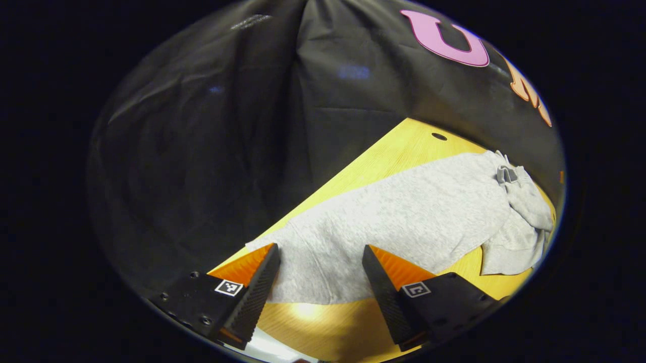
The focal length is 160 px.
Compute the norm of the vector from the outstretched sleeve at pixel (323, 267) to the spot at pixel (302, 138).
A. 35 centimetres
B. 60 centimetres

B

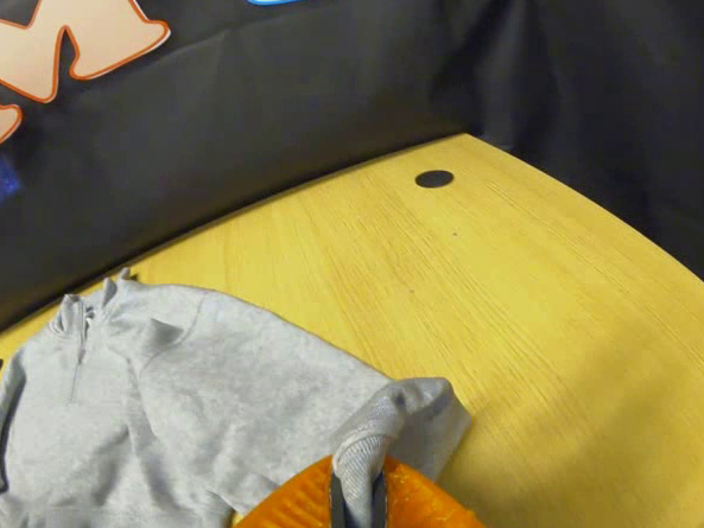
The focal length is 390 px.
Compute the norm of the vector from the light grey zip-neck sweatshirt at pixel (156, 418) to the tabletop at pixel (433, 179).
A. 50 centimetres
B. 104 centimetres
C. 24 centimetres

A

